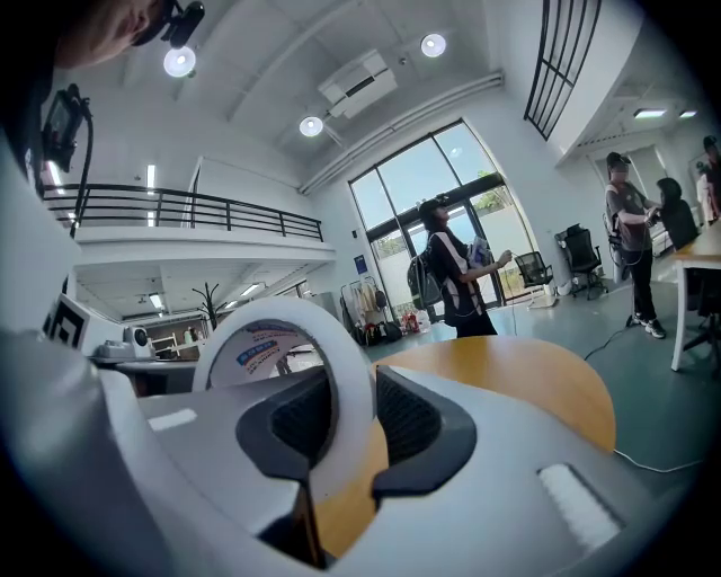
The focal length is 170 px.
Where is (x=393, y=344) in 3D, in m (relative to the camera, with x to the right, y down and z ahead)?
(0.659, 1.247, 3.224)

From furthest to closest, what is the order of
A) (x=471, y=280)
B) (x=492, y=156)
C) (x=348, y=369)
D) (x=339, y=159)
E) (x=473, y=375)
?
(x=339, y=159)
(x=492, y=156)
(x=471, y=280)
(x=473, y=375)
(x=348, y=369)

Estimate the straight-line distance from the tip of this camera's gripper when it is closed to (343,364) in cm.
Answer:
5.9

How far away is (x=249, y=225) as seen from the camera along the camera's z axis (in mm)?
2949

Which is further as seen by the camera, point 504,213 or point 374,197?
point 374,197

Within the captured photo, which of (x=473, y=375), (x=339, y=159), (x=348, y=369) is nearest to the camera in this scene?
(x=348, y=369)

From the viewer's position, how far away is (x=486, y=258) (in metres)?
0.943

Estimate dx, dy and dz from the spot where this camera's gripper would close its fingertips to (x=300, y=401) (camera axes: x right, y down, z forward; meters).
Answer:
(-0.055, 0.070, 0.041)

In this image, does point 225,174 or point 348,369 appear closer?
point 348,369

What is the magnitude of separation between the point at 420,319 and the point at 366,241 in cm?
223.3

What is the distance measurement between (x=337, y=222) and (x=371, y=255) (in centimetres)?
132.7

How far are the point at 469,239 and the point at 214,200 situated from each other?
4953mm

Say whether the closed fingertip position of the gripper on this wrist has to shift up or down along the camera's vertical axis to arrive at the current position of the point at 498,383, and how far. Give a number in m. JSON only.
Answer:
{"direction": "down", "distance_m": 0.248}

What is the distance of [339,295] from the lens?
453.9 centimetres

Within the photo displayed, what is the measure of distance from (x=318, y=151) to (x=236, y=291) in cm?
484.5

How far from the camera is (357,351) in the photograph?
0.529 feet

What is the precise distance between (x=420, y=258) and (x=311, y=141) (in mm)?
4817

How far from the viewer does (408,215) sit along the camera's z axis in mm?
3707

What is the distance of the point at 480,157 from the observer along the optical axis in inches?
106.37

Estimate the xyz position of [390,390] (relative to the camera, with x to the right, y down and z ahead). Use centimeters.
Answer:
(3.0, 11.1, 15.5)

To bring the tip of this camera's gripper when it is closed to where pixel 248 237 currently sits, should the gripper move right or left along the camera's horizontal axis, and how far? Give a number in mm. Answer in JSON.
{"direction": "left", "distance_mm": 1880}

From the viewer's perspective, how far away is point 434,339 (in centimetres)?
271.2

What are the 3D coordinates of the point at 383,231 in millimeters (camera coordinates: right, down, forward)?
(568, -1232, 4070)

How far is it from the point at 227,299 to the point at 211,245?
377.3 centimetres

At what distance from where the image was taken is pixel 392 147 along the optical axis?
348.8 cm

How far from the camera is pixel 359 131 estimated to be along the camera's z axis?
3489 mm

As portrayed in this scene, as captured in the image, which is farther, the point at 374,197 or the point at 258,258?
the point at 374,197
